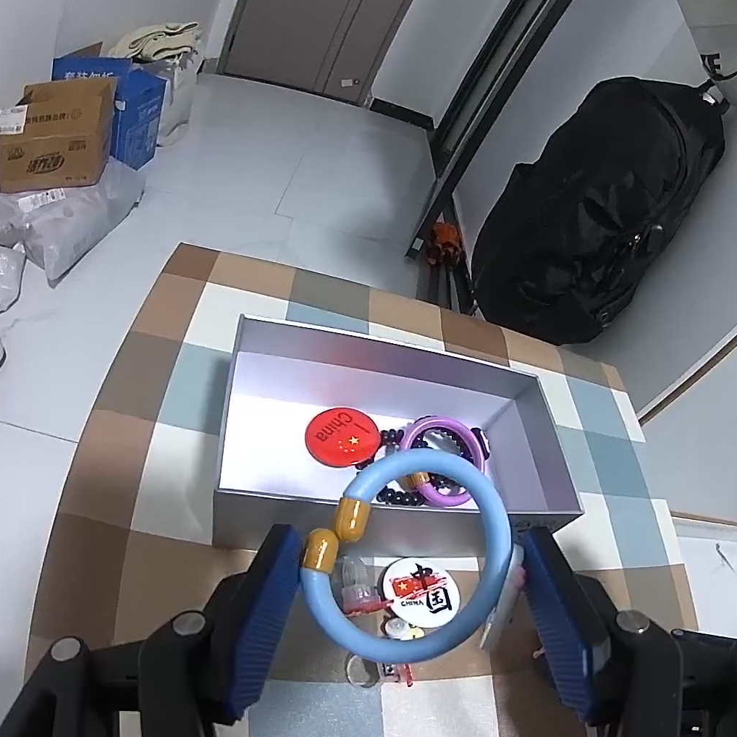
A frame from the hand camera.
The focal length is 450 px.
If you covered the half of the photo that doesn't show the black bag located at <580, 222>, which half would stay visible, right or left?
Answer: Right
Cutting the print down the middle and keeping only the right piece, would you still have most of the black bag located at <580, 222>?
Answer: Yes
